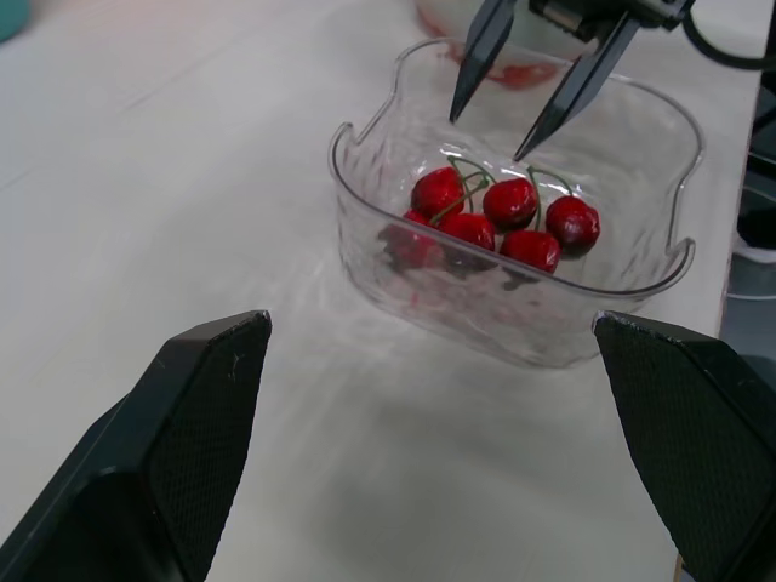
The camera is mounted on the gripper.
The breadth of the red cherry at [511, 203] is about 2.9 centimeters.
